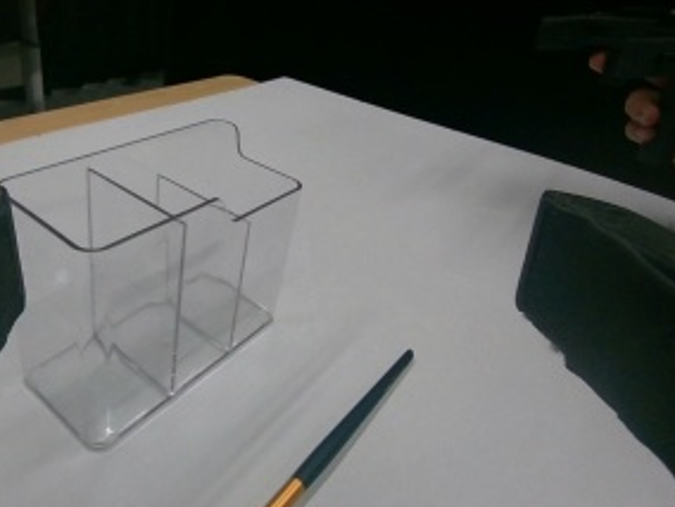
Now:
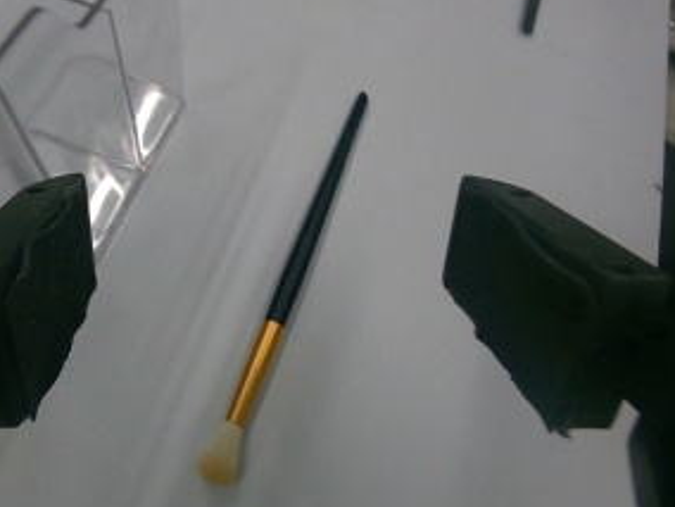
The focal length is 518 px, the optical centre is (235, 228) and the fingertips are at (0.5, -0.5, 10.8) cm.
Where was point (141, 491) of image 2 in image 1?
out of view
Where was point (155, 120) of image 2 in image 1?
[249, 324]
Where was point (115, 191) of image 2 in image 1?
[204, 358]
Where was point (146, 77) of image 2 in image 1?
[252, 296]
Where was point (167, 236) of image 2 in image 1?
[232, 400]
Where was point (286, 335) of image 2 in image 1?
[307, 499]
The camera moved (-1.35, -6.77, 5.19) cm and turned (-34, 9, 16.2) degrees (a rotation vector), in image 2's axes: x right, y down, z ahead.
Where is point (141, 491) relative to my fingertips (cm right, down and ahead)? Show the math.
Same point in image 1: out of view, so can't triangulate
Depth by eye ≈ 15.6 cm
Right of the camera = (x - centre x) × depth / focal length = (141 - 235) × 15.6 / 518 = -2.8 cm
Down from the camera = (y - centre y) × depth / focal length = (491 - 228) × 15.6 / 518 = 7.9 cm
From the fingertips = (right, down, depth) - fingertips = (-2.8, 7.9, 15.6) - (0.5, -0.5, 10.8) = (-3.3, 8.4, 4.8) cm
Would closing now pinch that exact spot? no
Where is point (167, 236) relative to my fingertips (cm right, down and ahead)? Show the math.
Same point in image 1: (232, 400)
Lens distortion: small
With the camera's turn undone = (232, 400) rotated by (34, -9, -16.2) degrees = (153, 93)
Parallax in y = 93 - 236 = -143 px
Pixels from centre = 93 - 228 = -135 px
Depth = (focal length × move down - pixels from centre × move ahead) / parallax = (518 × (-6.77) - (-135) × 5.19) / (-143) = (-3506.86 - (-700.65)) / (-143) = -2806.21 / (-143) = 19.6 cm
Right of the camera = (x - centre x) × depth / focal length = (167 - 235) × 19.6 / 518 = -2.6 cm
Down from the camera = (y - centre y) × depth / focal length = (236 - 228) × 19.6 / 518 = 0.3 cm
From the fingertips = (right, down, depth) - fingertips = (-2.6, 0.3, 19.6) - (0.5, -0.5, 10.8) = (-3.1, 0.8, 8.8) cm
Would closing now pinch that exact spot? no
